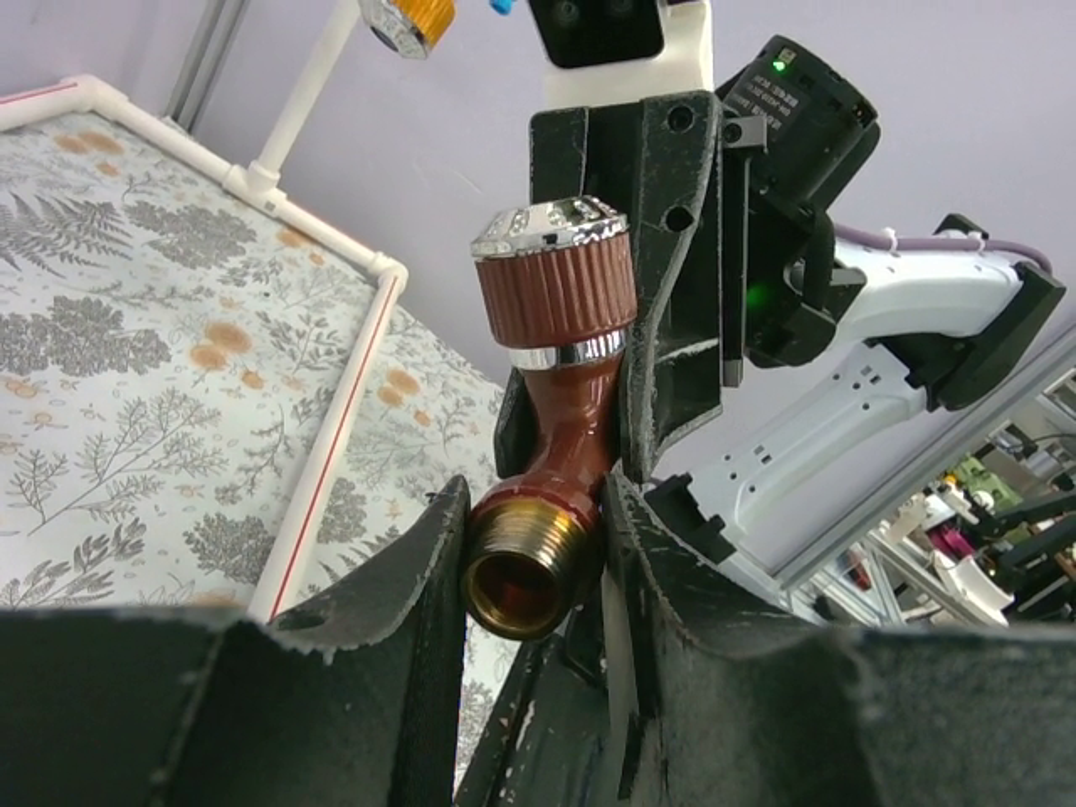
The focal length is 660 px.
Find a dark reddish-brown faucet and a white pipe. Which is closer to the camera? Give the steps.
Dark reddish-brown faucet: pixel (555, 259), depth ≈ 13.9 cm
White pipe: pixel (84, 93), depth ≈ 70.3 cm
Depths: 13.9 < 70.3
Closer to the camera: dark reddish-brown faucet
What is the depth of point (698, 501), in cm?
55.1
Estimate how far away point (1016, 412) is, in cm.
77.1
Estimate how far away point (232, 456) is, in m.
0.486
